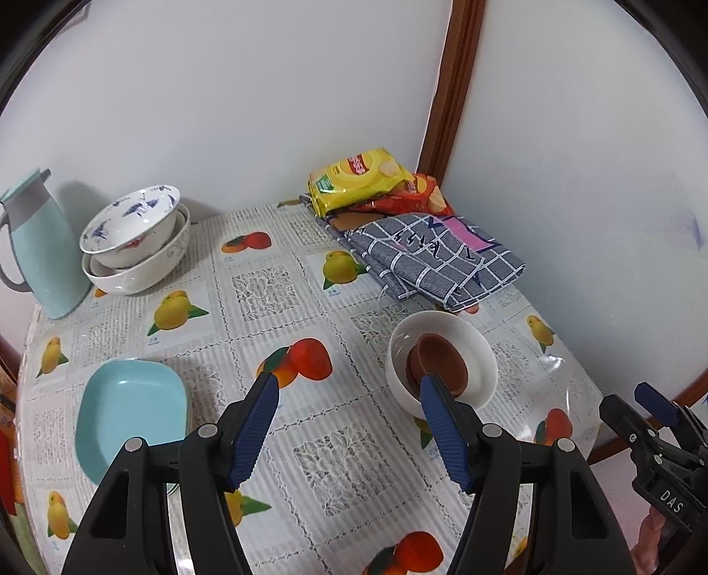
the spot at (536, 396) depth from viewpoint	0.292 m
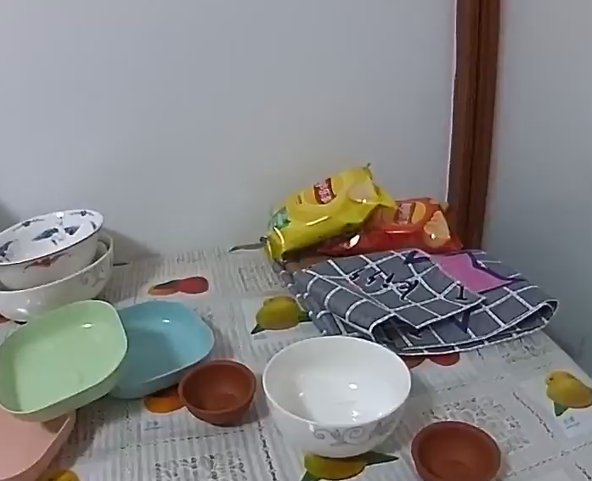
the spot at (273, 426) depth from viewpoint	0.447 m
